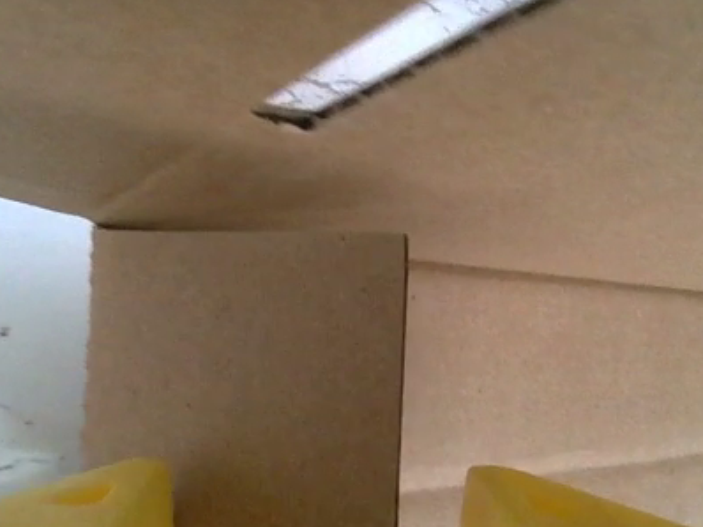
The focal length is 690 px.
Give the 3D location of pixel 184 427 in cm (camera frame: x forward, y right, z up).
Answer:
(9.5, -2.3, -2.3)

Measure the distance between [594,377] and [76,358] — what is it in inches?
4.94

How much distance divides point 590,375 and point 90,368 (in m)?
0.12

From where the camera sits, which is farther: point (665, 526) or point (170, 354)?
point (170, 354)

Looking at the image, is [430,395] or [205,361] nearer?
[205,361]

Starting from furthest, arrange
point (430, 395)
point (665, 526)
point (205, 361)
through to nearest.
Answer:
point (430, 395) > point (205, 361) > point (665, 526)

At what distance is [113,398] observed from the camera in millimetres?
102

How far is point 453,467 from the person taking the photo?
151mm

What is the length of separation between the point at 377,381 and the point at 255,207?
38mm

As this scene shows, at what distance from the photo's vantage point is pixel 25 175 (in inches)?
3.60

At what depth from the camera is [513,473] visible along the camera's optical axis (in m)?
0.09

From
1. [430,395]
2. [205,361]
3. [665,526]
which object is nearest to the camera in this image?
[665,526]

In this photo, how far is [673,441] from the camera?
0.20 meters

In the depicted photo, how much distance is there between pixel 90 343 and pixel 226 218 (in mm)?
30

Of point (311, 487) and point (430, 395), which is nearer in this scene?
point (311, 487)

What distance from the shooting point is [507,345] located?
0.16 metres

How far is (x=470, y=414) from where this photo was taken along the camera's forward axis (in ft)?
0.51

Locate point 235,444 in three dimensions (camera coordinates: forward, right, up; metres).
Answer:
(0.091, -0.015, -0.024)

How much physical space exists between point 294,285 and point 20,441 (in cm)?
5.6

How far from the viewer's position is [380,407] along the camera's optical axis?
8.1 centimetres

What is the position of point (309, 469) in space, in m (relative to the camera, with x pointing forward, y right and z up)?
(0.085, -0.005, -0.026)

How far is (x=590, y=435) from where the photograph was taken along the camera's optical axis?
0.17 metres
